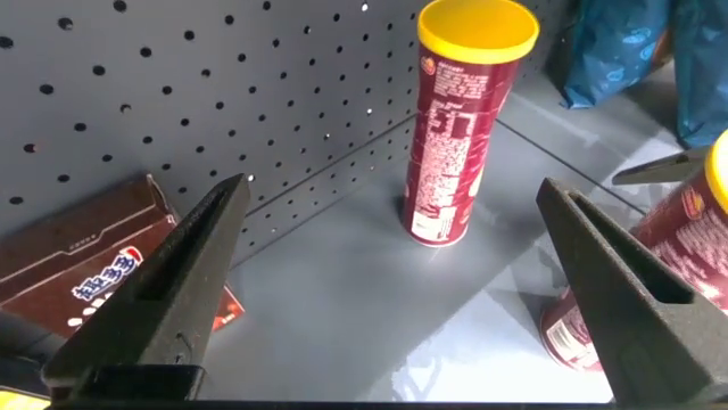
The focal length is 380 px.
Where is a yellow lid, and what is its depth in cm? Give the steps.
Location: (479, 32)
Endpoints: (419, 31), (538, 31)
Apparent span = 538 - 419 = 119 px
True span ~ 7.0 cm
Depth = focal length * true span / apparent span = 380 * 7.0 / 119 = 22.4 cm
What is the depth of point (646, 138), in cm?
45.6
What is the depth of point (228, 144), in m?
0.290
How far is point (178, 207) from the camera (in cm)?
29.4
